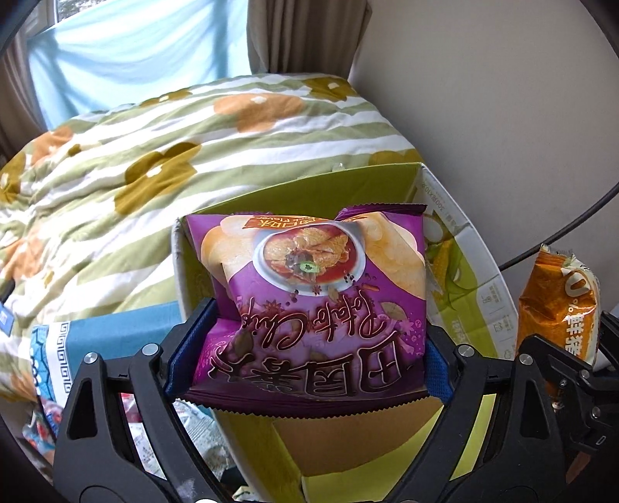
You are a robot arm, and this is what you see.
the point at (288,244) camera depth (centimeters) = 8.9
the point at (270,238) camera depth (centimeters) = 9.0
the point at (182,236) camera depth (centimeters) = 16.2
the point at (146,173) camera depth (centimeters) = 54.1
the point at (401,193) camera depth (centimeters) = 24.7
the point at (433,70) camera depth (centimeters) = 58.3
